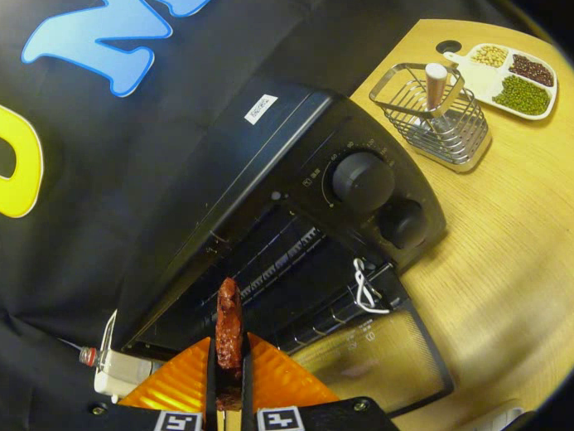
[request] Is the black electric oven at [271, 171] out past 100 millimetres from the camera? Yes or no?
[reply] Yes.
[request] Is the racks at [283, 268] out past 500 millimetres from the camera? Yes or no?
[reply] No.
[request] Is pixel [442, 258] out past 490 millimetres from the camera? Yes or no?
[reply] No.
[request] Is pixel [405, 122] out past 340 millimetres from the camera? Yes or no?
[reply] No.
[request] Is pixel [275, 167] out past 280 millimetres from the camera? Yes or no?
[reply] No.
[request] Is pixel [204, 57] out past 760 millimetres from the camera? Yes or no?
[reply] No.
